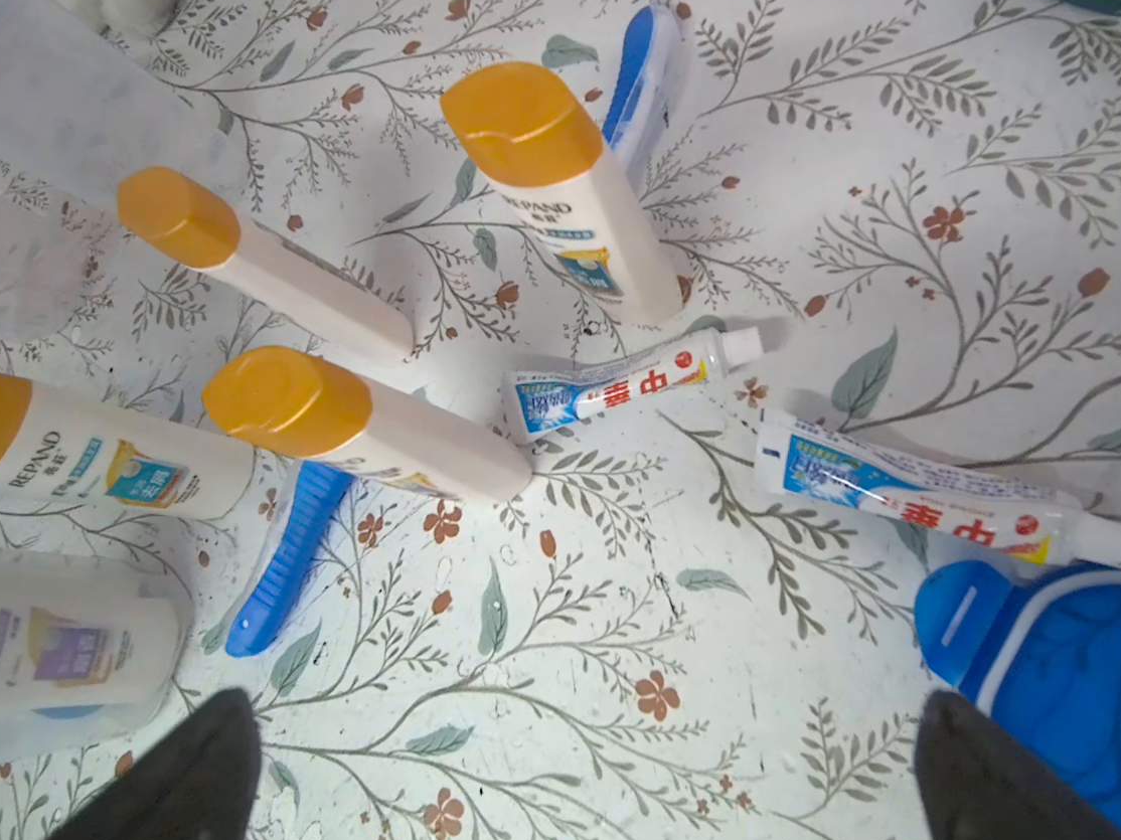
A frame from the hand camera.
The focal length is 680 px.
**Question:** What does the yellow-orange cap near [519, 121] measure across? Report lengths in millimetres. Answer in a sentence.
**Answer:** Side to side, the width of the yellow-orange cap near [519, 121] is about 31 mm.

